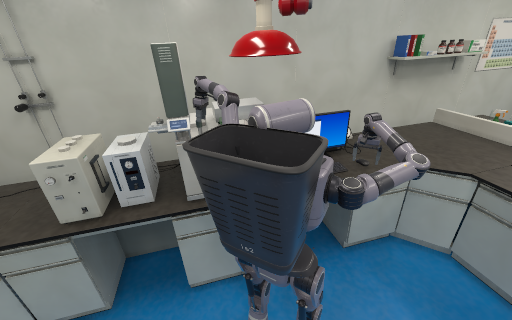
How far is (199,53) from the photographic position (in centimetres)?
207.4

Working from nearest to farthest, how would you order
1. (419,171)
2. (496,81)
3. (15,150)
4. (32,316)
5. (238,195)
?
(238,195) → (419,171) → (32,316) → (15,150) → (496,81)

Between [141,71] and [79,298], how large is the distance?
1.754m

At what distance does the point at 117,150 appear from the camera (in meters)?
1.383

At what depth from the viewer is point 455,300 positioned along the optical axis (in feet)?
5.482

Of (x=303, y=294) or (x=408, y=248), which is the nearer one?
(x=303, y=294)

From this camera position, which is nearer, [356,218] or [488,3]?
[356,218]

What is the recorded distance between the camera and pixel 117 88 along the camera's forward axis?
2.027m

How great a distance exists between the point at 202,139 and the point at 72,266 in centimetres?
139.2

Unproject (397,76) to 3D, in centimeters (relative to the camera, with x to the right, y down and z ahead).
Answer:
(162.1, -95.6, 268.8)

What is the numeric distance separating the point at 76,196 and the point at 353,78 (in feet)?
8.693

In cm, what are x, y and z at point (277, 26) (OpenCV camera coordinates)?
(19.6, -121.9, 214.3)

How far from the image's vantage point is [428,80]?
2.822m

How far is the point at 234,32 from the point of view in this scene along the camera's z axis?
207.4cm

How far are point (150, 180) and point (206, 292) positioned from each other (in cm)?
98.6

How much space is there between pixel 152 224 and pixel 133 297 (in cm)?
55.4

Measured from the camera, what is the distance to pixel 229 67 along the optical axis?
7.173 ft

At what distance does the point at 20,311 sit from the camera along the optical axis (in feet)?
4.805

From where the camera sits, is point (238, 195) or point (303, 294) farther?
point (303, 294)

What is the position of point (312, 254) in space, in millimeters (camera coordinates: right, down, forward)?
(239, 400, 993)

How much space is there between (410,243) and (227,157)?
2.286m

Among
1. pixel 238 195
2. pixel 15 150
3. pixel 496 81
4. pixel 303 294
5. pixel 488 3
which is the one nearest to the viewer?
pixel 238 195

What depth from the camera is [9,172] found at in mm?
2088
